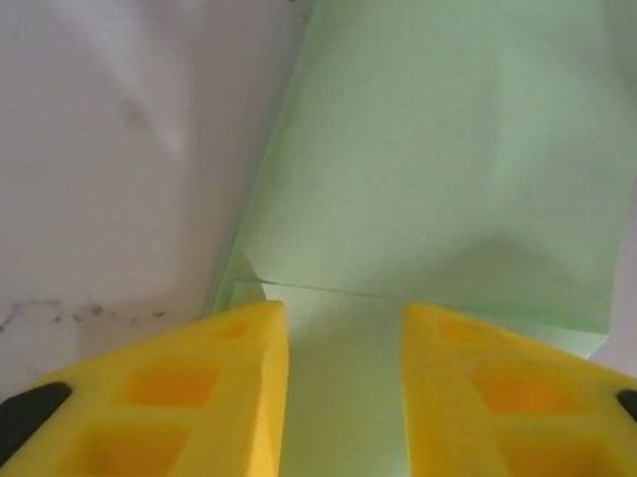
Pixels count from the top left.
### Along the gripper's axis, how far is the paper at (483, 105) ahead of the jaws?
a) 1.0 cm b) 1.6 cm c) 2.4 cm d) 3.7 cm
d

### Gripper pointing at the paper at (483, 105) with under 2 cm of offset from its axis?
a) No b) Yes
a

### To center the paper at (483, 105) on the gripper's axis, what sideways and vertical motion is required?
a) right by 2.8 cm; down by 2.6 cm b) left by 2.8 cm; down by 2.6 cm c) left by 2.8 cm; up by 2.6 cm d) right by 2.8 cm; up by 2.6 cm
d

